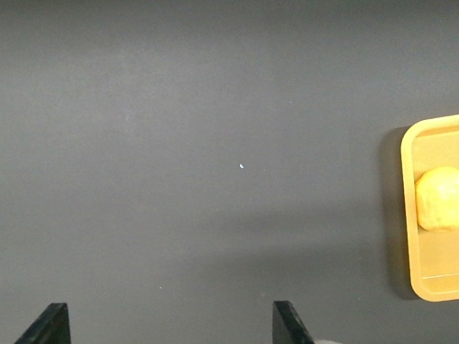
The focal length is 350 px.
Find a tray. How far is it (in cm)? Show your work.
Position in the image: (445, 258)
Opposite edges: (440, 117), (440, 300)
Apparent span = 300 - 117 = 183 px
True span: about 26.2 cm
Distance from the camera = focal length * true span / apparent span = 350 * 26.2 / 183 = 50.1 cm
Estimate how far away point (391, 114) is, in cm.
49.4
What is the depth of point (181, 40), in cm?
49.1
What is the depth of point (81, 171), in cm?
52.1
